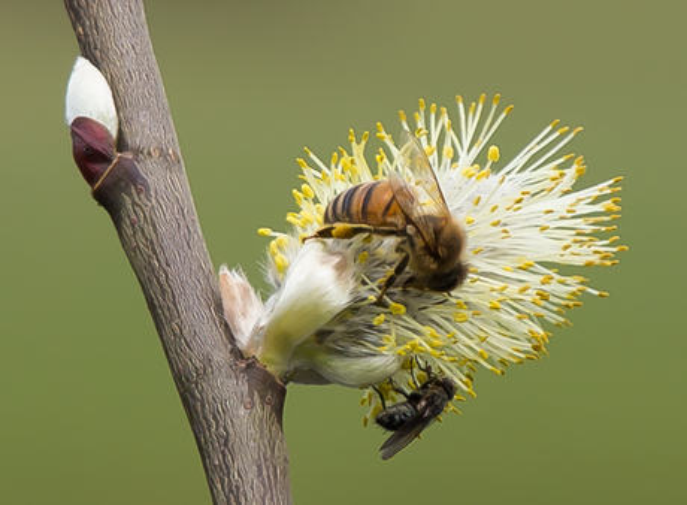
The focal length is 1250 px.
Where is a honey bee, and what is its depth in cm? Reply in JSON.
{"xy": [403, 221], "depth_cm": 9.6}
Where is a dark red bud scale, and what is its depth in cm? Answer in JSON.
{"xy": [91, 148], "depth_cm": 9.3}
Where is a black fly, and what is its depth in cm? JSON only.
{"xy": [414, 413], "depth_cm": 10.6}
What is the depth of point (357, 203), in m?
0.094
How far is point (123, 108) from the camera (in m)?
0.094
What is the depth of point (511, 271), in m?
0.101
